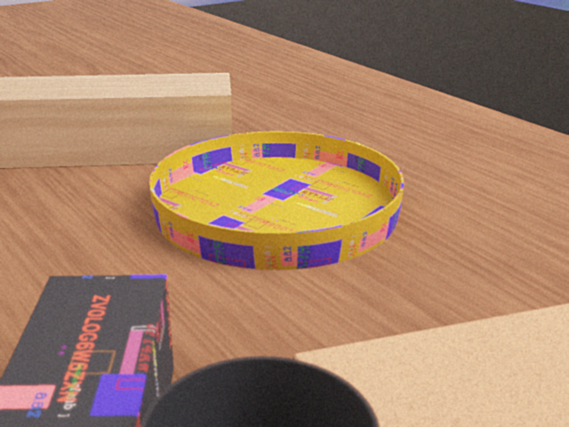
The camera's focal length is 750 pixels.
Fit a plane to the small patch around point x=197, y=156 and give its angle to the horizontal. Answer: 87 deg
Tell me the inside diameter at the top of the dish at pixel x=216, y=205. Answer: 14.0 cm
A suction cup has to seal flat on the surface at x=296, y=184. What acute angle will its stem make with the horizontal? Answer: 90 deg
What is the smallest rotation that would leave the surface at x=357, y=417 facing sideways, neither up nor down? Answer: 5 deg
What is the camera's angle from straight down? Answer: 64 deg
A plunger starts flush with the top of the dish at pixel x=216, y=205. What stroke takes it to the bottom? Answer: 1.7 cm
